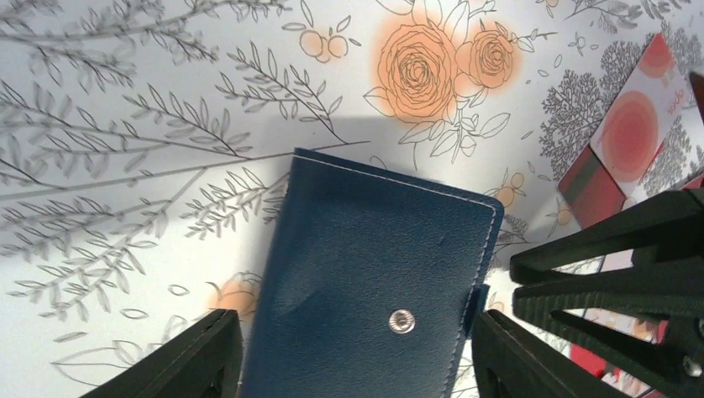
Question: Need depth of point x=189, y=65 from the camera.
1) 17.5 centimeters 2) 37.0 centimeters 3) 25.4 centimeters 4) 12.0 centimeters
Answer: 4)

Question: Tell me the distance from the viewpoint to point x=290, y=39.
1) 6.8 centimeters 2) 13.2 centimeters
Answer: 2)

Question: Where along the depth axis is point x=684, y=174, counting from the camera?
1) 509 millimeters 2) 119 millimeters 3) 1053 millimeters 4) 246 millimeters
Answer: 4)

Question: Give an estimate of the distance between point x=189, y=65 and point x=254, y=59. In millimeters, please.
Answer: 22 millimeters

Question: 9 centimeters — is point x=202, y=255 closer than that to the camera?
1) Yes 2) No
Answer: 2)

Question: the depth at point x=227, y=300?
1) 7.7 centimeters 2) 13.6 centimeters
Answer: 2)

